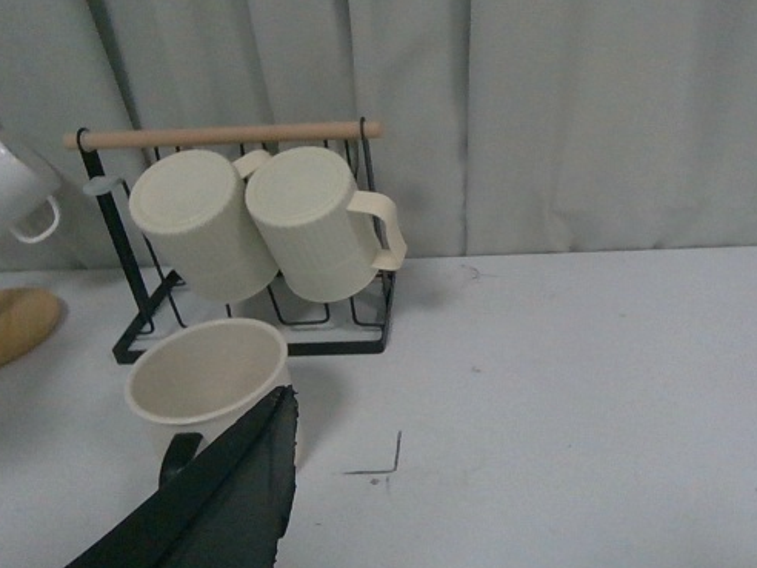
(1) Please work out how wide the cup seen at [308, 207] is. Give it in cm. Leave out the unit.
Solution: 8.6
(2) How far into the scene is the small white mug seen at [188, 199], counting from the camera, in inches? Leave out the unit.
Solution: 16.2
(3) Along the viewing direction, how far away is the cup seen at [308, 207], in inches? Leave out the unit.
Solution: 16.1
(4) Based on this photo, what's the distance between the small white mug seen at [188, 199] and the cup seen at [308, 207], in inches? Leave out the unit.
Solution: 3.2
